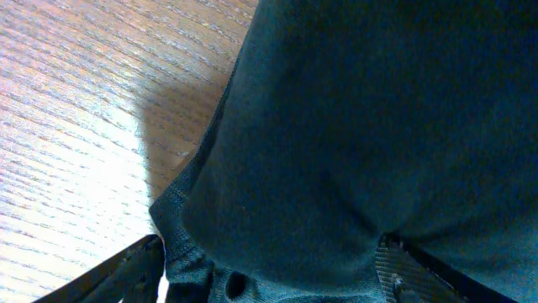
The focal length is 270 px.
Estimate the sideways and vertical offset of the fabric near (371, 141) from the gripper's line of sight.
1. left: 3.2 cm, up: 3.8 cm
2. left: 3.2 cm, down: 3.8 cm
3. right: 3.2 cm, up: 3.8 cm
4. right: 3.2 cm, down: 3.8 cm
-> 3
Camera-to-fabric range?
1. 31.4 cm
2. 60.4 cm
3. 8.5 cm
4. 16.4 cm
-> 3
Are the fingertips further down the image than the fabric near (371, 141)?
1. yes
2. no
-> 1
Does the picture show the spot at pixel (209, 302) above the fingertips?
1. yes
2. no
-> 2
